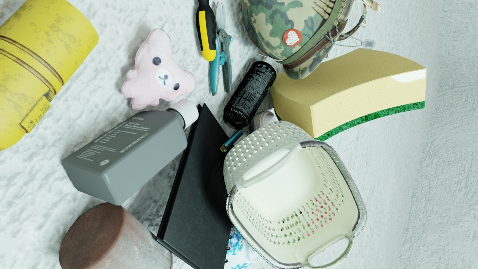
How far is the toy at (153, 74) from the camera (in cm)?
44.9
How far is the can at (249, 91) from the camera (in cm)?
62.3
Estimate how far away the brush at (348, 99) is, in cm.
66.3
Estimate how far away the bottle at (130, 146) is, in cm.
42.9
